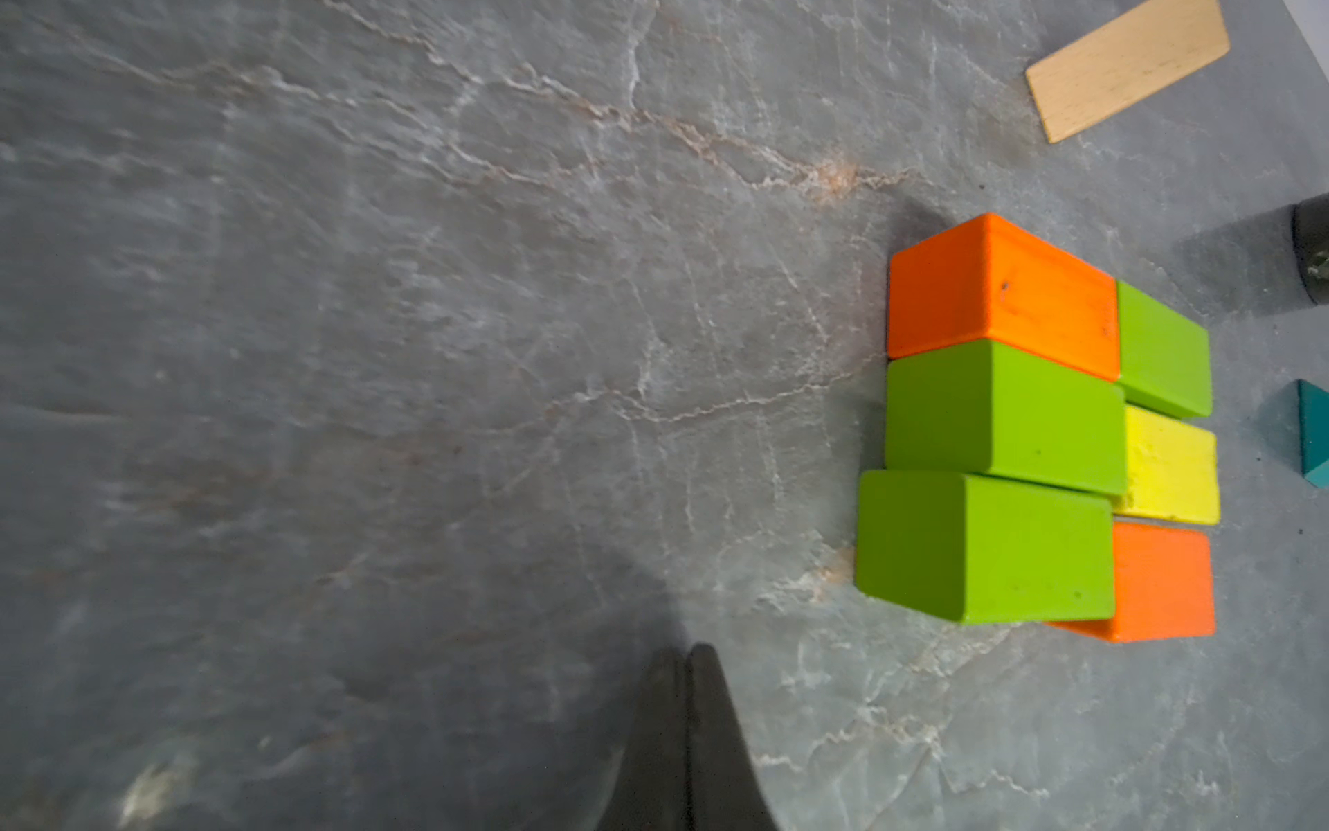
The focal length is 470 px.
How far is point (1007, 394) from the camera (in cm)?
10.9
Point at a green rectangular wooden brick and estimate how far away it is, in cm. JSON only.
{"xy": [1165, 382], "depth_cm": 14.2}
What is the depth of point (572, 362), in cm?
9.7
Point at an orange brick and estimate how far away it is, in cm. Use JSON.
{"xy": [980, 281], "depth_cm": 11.1}
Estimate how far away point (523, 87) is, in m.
0.10
